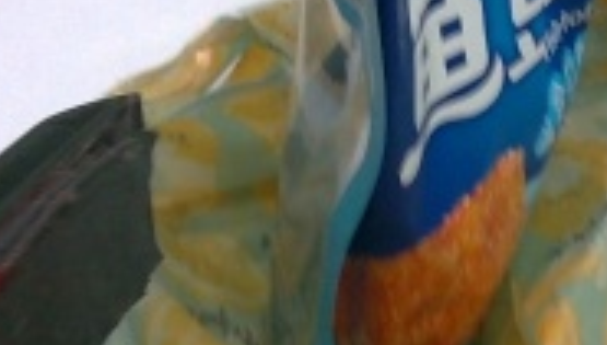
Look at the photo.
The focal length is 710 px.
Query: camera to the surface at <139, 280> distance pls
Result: The depth is 9.4 cm.
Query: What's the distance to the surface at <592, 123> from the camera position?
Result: Roughly 26.0 cm from the viewpoint.
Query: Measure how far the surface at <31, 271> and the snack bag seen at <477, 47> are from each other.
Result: Estimated: 11.0 cm.
